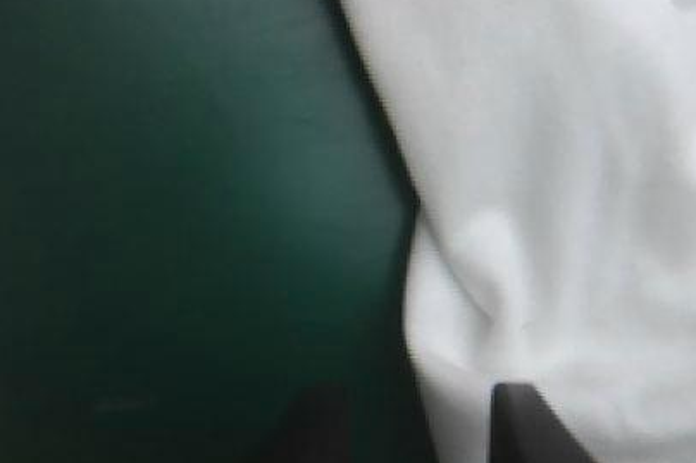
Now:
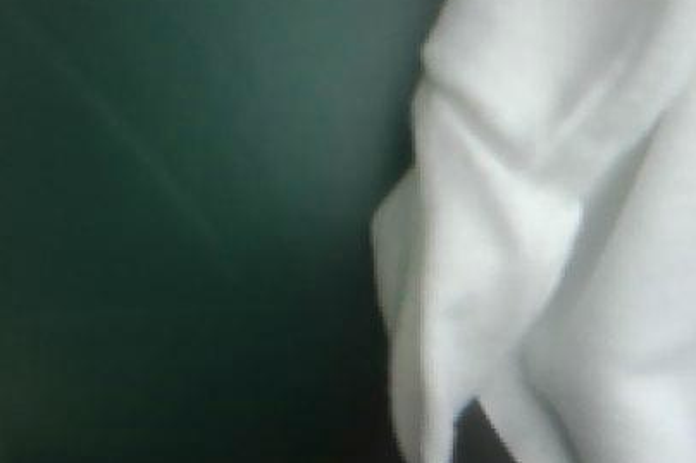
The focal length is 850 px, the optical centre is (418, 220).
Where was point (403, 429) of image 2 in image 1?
on the gripper
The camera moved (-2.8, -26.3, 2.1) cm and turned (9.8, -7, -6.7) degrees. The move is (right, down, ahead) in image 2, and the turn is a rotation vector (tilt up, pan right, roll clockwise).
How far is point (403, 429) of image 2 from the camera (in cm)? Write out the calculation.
Match in image 1: it moves with the camera, so can't triangulate
Estimated depth: about 10.1 cm
